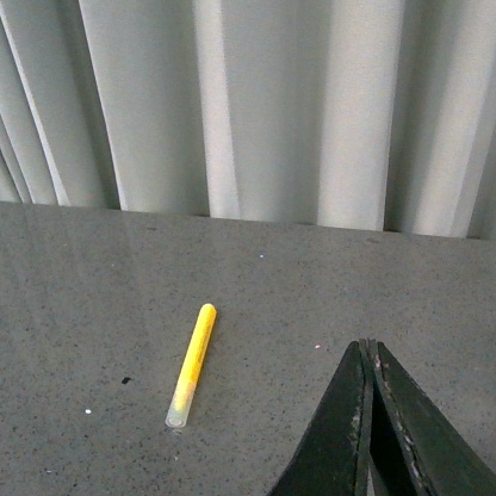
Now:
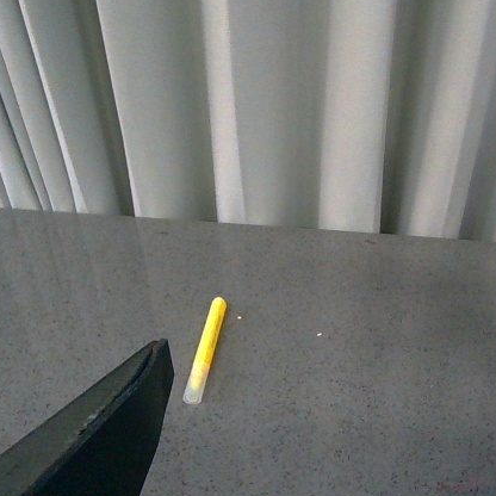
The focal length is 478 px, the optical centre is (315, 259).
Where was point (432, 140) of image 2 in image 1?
[442, 132]
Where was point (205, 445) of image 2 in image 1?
[188, 477]
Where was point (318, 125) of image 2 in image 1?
[319, 114]
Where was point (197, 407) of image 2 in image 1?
[181, 431]
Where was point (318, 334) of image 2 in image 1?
[317, 346]
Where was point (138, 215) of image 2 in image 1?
[125, 208]
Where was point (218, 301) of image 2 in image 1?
[208, 307]
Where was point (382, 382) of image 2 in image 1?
hidden
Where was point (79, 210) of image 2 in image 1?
[61, 202]
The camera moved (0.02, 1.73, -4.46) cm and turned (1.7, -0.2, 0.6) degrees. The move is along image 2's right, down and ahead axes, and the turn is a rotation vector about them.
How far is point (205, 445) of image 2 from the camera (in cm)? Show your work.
Same point in image 1: (188, 477)
Lens distortion: small
Without the rotation = (188, 477) rotated by (-1.7, 0.2, -0.6) degrees = (190, 495)
Disparity in y = 495 - 445 = 50 px
Pixels from centre = 495 - 259 = 236 px
Depth = (focal length × move down - pixels from centre × move ahead) / disparity = (478 × 1.73 - 236 × (-4.46)) / 50 = (826.94 - (-1052.56)) / 50 = 1879.5 / 50 = 37.6 cm
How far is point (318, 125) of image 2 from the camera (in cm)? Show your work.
Same point in image 1: (319, 114)
Lens distortion: small
Without the rotation = (319, 114) rotated by (-1.7, 0.2, -0.6) degrees = (319, 129)
Disparity in y = 129 - 125 = 4 px, too small to triangulate
Depth by eye ≈ 62.3 cm
